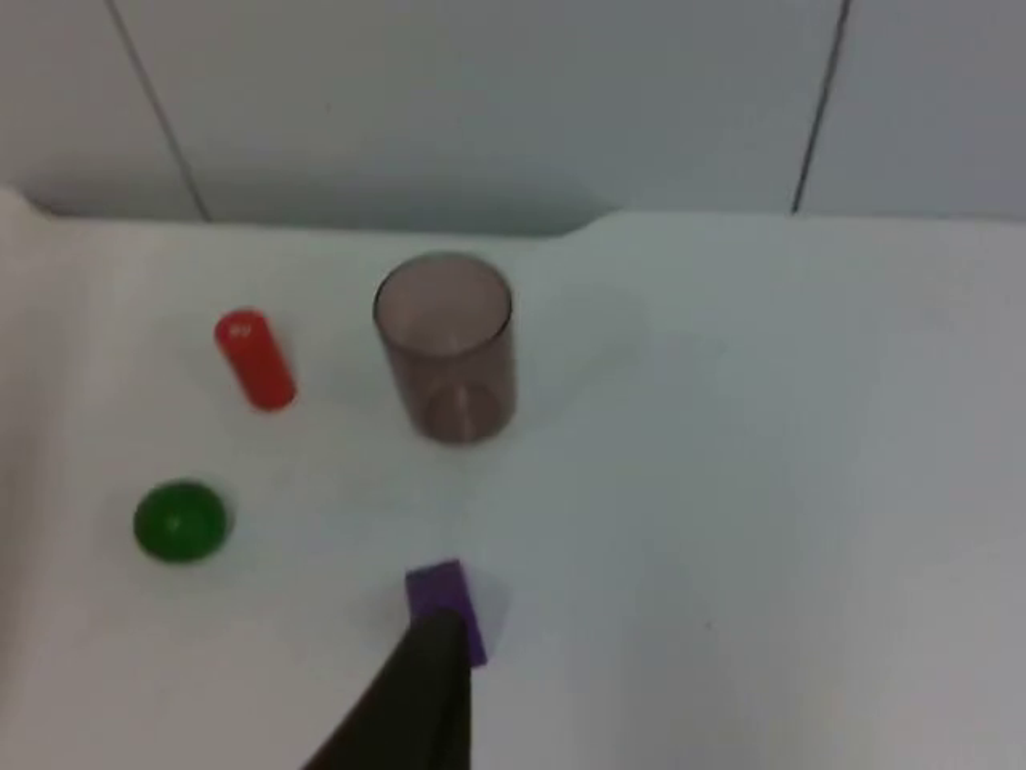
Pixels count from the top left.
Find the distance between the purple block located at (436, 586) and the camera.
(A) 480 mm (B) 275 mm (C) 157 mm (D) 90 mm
A
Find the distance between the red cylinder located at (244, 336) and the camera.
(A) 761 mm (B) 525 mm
B
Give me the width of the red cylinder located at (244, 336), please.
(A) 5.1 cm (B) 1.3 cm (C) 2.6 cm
C
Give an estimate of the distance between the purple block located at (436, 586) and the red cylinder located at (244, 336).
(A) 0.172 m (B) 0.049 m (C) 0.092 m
A
